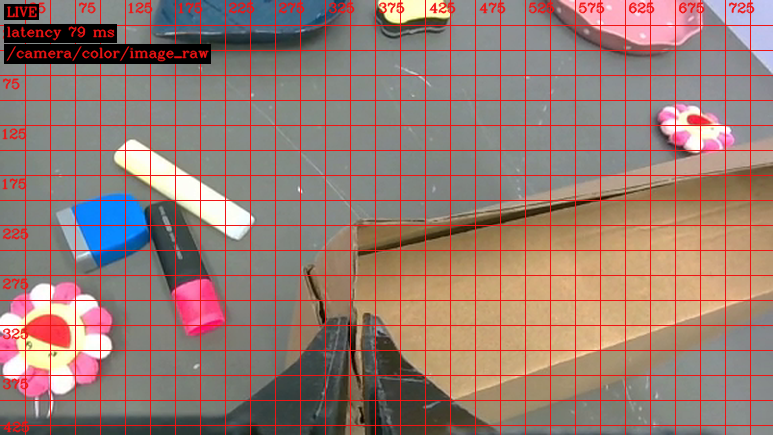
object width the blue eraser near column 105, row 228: 52 millimeters
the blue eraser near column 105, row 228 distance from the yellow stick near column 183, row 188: 63 millimeters
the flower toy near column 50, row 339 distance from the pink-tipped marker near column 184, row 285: 86 millimeters
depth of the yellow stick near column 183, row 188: 389 millimeters
